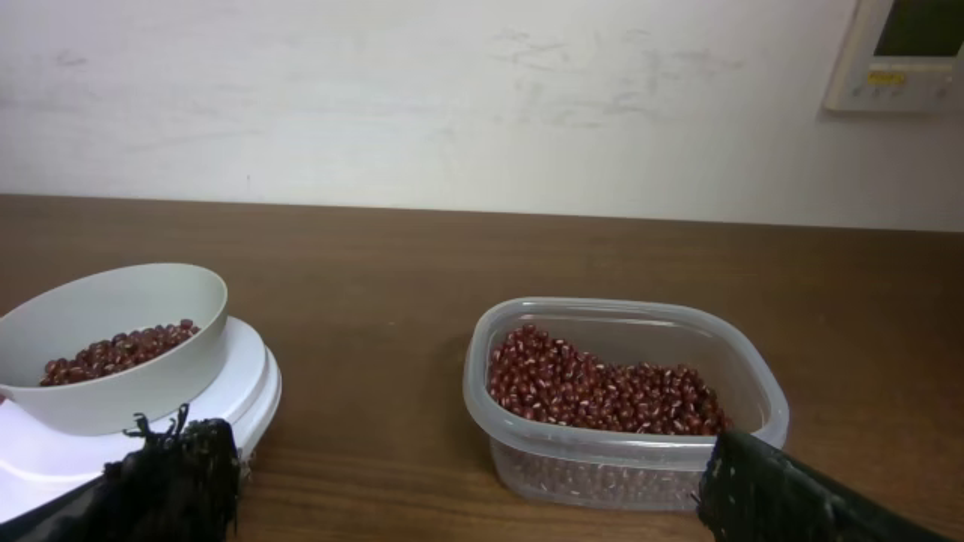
How much do I need to move up or down, in my own frame, to center the gripper on the white scale at <51, 459>?
=> 12.2 cm down
What lateral offset do the fingertips have to make up to be aligned with the white bowl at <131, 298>?
=> 23.3 cm to the left
What depth would a depth sensor at the camera report for the white bowl?
=> 32.4 cm
Relative to my gripper, is the white scale at <51, 459> on the left or the right?
=> Left
Distance of the white scale at <51, 459> from the lens?
=> 25.0 cm
